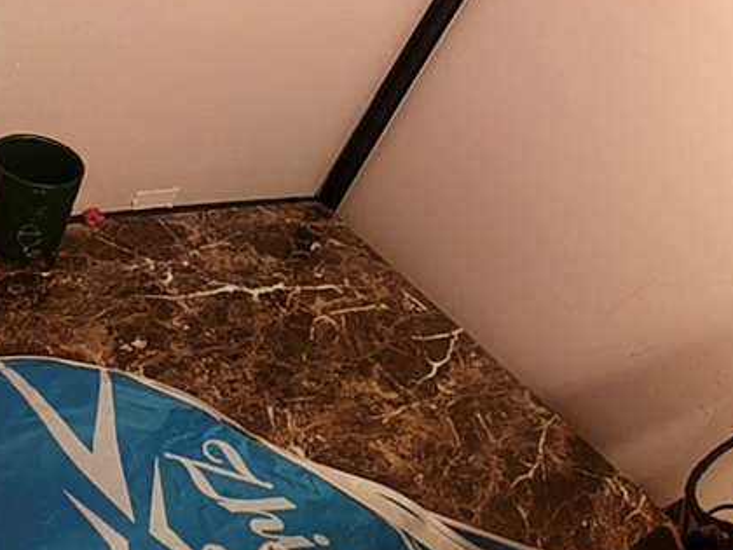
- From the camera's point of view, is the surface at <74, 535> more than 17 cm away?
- yes
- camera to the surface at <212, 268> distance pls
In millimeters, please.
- 631 mm
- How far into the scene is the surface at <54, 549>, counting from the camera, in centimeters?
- 29.3 cm
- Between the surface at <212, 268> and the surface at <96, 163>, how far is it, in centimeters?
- 16.9 cm
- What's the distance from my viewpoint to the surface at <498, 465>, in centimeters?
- 60.6 cm
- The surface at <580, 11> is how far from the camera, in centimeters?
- 74.2 cm
